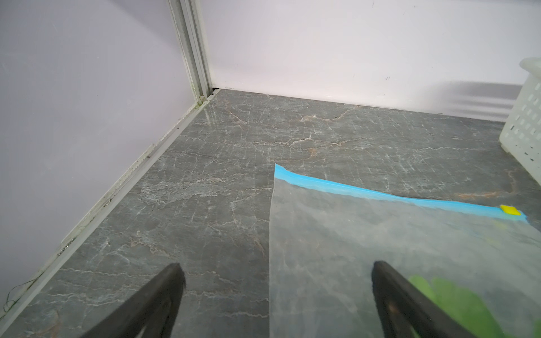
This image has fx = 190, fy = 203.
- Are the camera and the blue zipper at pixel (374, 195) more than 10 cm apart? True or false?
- true
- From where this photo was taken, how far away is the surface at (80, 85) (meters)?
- 0.232 m
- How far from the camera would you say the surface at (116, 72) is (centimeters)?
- 27.1 cm
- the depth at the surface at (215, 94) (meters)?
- 0.445 m
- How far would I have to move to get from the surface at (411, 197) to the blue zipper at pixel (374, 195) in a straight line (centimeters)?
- 4.4 cm
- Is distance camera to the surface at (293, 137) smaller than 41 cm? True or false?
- true
